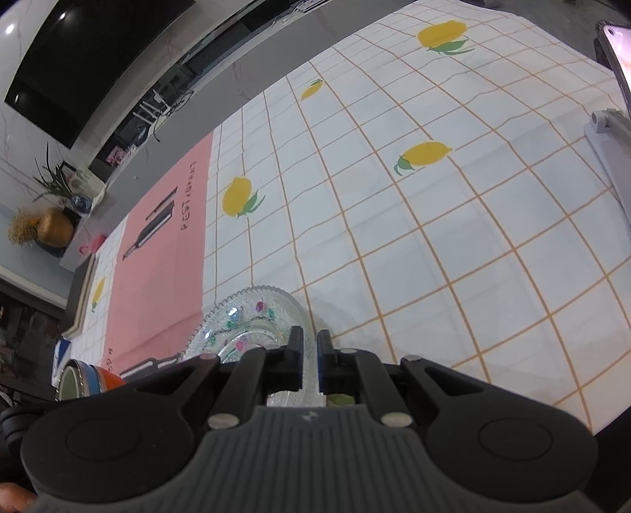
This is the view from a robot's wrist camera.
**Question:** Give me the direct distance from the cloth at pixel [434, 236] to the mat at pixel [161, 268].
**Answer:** 34.7 cm.

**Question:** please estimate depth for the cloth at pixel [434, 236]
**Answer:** 18.8 cm.

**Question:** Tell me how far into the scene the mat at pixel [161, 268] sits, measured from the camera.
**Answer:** 37.6 cm.

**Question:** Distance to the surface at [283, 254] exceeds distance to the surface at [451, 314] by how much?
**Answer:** 9.5 cm.

